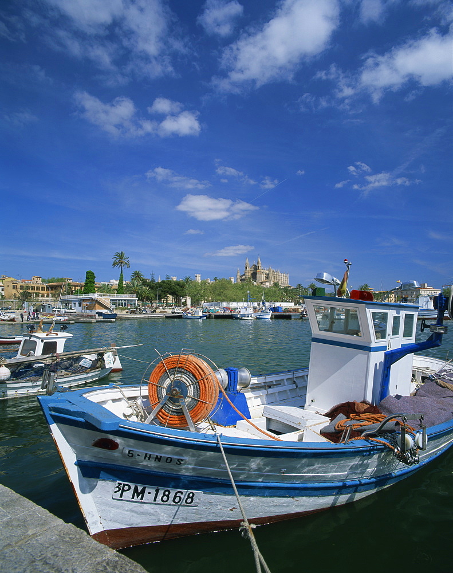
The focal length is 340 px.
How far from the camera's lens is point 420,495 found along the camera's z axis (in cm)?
732

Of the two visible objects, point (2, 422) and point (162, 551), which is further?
point (2, 422)

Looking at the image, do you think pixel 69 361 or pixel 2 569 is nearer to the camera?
pixel 2 569

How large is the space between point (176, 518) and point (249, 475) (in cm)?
134

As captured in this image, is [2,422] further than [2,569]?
Yes

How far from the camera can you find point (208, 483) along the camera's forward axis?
5125 mm

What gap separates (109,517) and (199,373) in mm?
2532

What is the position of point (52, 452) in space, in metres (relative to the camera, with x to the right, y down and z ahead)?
(-4.79, 4.58, 9.25)

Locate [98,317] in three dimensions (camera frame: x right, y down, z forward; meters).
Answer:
(-23.98, 5.84, 62.66)

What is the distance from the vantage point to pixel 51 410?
5.05 metres

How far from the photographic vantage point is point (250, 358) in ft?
81.1

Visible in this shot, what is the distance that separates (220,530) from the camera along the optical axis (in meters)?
5.57

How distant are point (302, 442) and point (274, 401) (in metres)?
4.42

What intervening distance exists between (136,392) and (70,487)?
2.37m

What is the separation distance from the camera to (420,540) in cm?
593

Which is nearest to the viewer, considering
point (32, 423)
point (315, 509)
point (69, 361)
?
point (315, 509)

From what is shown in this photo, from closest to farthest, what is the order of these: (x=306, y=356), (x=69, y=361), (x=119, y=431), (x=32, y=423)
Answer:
1. (x=119, y=431)
2. (x=32, y=423)
3. (x=69, y=361)
4. (x=306, y=356)

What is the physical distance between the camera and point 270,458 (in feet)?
16.9

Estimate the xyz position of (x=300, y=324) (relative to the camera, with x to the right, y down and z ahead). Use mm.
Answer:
(14384, 7303, 65250)

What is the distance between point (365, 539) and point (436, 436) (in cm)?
259

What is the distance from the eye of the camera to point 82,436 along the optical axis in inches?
193

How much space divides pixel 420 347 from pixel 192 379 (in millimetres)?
5812

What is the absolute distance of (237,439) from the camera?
5039 millimetres
